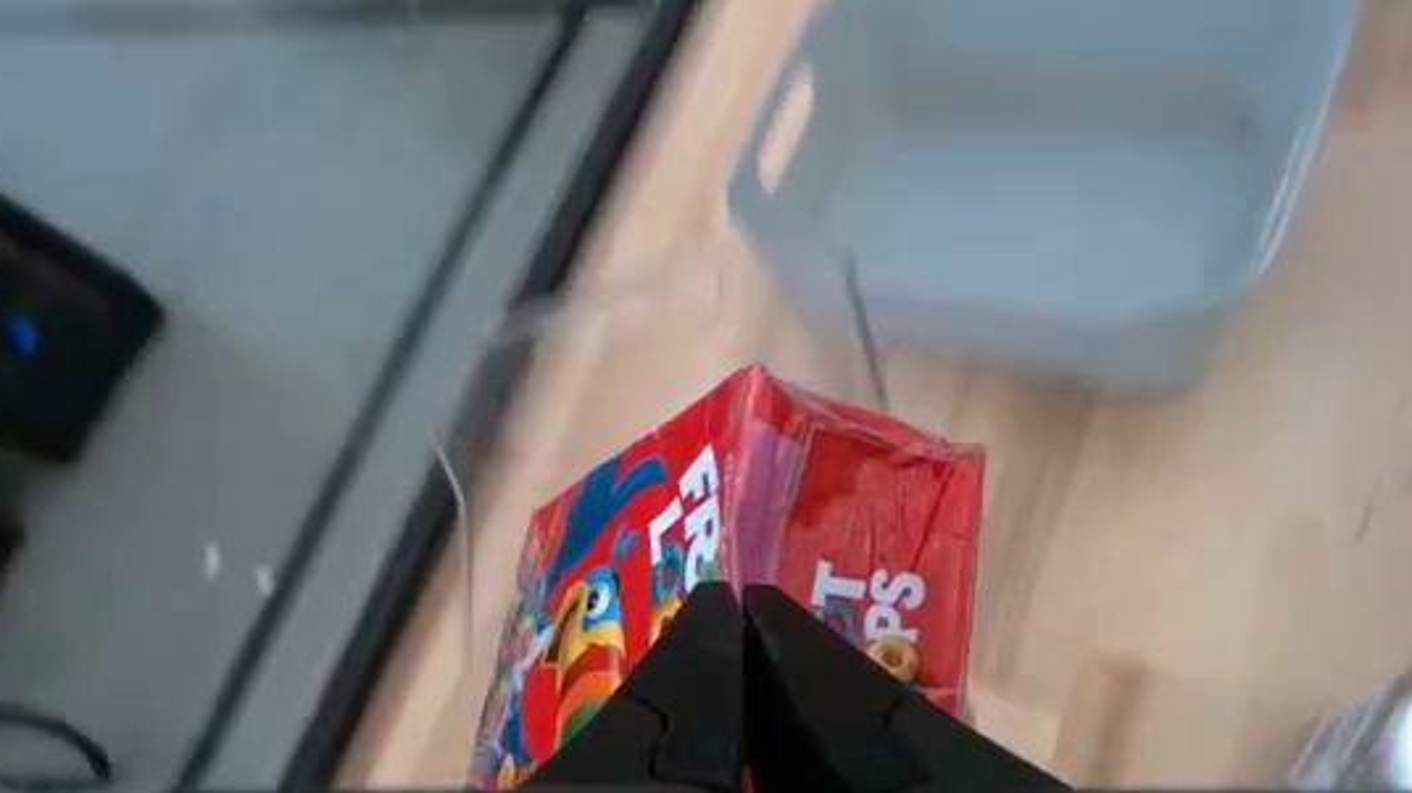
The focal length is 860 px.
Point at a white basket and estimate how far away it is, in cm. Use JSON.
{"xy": [1052, 159], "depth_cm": 38.4}
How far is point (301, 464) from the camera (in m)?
1.757
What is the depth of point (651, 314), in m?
0.446
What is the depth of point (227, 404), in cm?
192.7
